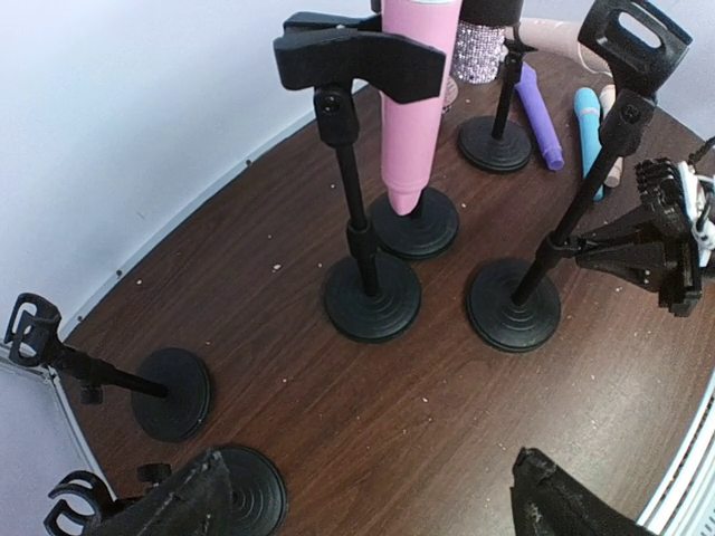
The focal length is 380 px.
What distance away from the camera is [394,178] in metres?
0.228

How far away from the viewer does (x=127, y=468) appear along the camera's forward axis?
1.181 ft

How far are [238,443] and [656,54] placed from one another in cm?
47.1

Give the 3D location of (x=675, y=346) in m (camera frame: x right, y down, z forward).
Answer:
(0.390, 0.085, 0.363)

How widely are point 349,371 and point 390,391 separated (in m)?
0.050

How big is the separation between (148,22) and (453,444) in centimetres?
57.7

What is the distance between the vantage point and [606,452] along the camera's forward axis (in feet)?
1.070

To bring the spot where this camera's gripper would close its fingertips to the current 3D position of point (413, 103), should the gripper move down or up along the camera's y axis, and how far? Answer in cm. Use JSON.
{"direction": "up", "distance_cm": 14.0}

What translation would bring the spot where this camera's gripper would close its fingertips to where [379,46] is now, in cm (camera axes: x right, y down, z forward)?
(0.4, -15.3, 4.8)

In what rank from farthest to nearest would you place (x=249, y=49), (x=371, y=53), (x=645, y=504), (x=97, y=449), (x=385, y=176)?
(x=249, y=49) → (x=97, y=449) → (x=645, y=504) → (x=385, y=176) → (x=371, y=53)

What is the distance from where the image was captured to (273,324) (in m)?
0.428

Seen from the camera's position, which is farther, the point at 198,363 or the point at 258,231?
the point at 258,231

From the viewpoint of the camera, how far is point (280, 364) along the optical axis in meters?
0.406

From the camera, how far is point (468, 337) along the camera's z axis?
40.1 cm

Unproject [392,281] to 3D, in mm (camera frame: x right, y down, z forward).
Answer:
(28, 3, 416)

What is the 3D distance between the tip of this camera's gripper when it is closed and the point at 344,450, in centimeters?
29.6

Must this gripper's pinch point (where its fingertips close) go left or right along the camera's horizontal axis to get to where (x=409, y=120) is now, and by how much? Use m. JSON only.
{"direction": "right", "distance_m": 0.021}

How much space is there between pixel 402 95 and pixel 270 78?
1.427 ft

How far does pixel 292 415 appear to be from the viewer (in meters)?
0.380

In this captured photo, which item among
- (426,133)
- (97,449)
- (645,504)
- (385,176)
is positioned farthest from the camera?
(97,449)

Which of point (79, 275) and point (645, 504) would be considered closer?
point (645, 504)

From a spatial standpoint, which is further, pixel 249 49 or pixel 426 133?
pixel 249 49

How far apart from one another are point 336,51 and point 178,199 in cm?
46.5

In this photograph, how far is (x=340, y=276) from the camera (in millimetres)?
429

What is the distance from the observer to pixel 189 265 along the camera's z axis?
47.6cm

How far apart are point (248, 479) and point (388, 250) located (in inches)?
11.88

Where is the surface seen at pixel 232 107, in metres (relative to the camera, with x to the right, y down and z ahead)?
(-0.197, -0.251, 0.490)
